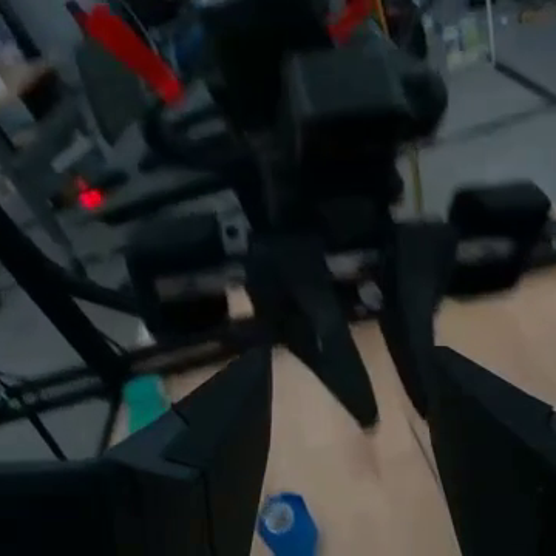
Query: I'm aiming for the roll seen at (x=286, y=527): left or right from here?
Result: Left, as far as I can tell.
Query: What's the distance to the roll seen at (x=286, y=527) from the camera position?
Result: 0.490m, roughly.
Query: Relative to the claw's center line in the wrist camera, how far up or down is the roll seen at (x=286, y=527)?
Result: You need 0.345m down.
